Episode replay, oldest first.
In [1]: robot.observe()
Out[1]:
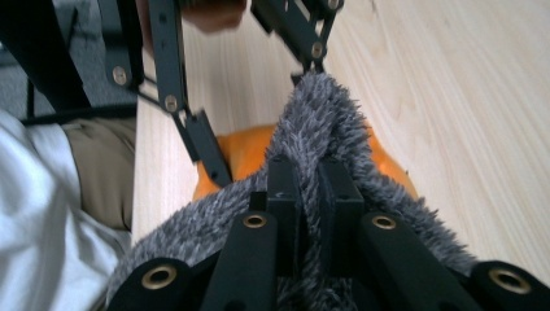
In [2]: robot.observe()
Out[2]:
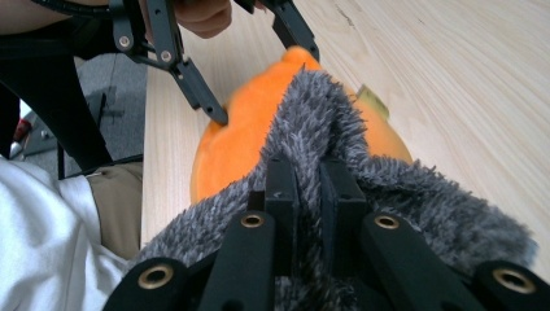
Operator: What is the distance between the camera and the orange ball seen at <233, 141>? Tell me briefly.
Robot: The depth is 4.6 inches.
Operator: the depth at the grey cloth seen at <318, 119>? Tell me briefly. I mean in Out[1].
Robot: Depth: 3.3 inches.
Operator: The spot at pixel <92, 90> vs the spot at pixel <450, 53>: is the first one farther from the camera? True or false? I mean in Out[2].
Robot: true
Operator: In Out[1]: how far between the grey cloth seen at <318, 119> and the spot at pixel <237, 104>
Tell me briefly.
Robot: I get 7.3 inches.
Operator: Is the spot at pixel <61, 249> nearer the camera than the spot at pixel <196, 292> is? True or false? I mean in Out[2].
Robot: false
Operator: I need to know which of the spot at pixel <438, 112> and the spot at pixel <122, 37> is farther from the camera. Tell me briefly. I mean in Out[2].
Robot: The spot at pixel <438, 112> is deeper.
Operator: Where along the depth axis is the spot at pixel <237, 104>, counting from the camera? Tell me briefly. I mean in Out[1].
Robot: Roughly 10.3 inches from the viewpoint.
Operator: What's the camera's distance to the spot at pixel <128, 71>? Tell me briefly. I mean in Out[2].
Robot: Looks like 57.9 inches.
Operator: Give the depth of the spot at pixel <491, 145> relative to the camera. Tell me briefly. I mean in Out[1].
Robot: 10.2 inches or so.
